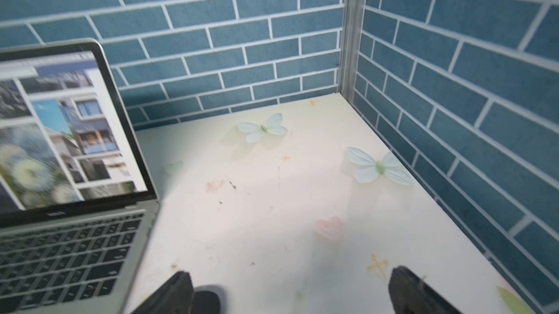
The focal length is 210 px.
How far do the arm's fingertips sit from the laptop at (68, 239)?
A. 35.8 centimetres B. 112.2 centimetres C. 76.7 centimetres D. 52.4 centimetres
A
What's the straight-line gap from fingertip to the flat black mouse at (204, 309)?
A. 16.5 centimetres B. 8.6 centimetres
A
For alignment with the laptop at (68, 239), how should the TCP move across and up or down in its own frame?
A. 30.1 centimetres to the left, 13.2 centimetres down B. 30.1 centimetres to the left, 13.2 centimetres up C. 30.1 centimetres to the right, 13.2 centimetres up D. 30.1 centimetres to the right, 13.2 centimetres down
A
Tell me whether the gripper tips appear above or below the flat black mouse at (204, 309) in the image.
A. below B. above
B
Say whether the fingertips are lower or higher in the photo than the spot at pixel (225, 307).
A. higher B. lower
A
